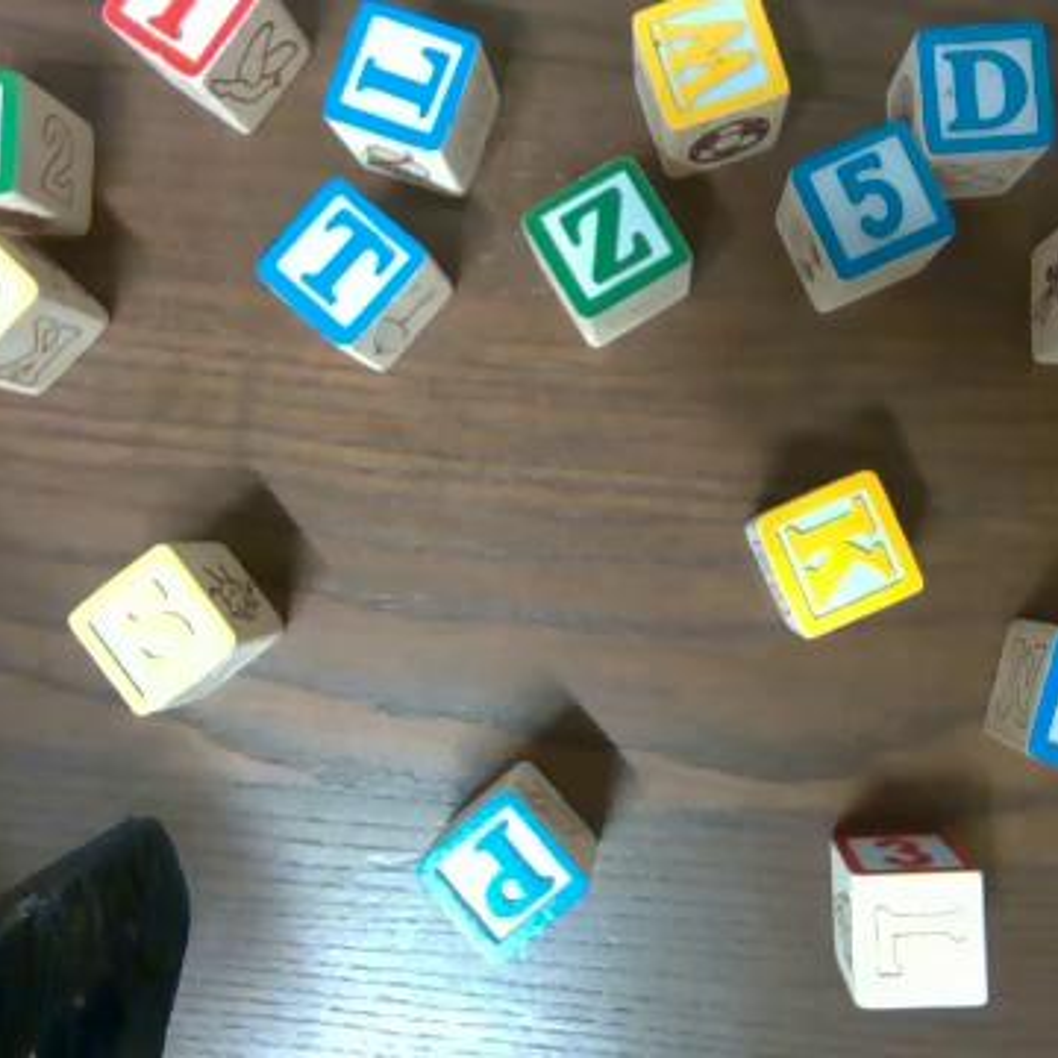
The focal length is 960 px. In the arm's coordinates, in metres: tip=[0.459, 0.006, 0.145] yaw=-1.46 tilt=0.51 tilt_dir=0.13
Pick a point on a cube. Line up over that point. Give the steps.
Cube: at (174, 621)
Spot straight below the gripper: (646, 707)
Offset right in the picture ≈ -0.109 m
Offset up in the picture ≈ 0.021 m
Picture right, in the arm's axes = (cos(yaw), sin(yaw)) = (cos(-1.46), sin(-1.46)) = (0.111, -0.994)
Picture up, in the arm's axes = (-sin(yaw), cos(yaw)) = (0.994, 0.111)
Move = offset right × picture right + offset up × picture up = -0.109 × (0.111, -0.994) + 0.021 × (0.994, 0.111) = (0.009, 0.111) m
Goal = tip + move = (0.459, 0.006) + (0.009, 0.111) = (0.468, 0.117) m
Distance to move = √(0.009² + 0.111²) = 0.111 m
Lined up already (within 0.02 m)? 0.111 ≥ 0.02, so no
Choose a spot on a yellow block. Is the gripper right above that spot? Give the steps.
Yellow block: at (830, 542)
Spot straight below the gripper: (646, 707)
Offset right in the picture ≈ 0.041 m
Offset up in the picture ≈ 0.042 m
Picture right, in the arm's axes = (cos(yaw), sin(yaw)) = (cos(-1.46), sin(-1.46)) = (0.111, -0.994)
Picture up, in the arm's axes = (-sin(yaw), cos(yaw)) = (0.994, 0.111)
Move = offset right × picture right + offset up × picture up = 0.041 × (0.111, -0.994) + 0.042 × (0.994, 0.111) = (0.046, -0.036) m
Goal = tip + move = (0.459, 0.006) + (0.046, -0.036) = (0.505, -0.030) m
Distance to move = √(0.046² + (-0.036)²) = 0.058 m
Lined up (within 0.02 m)? 0.058 ≥ 0.02, so no
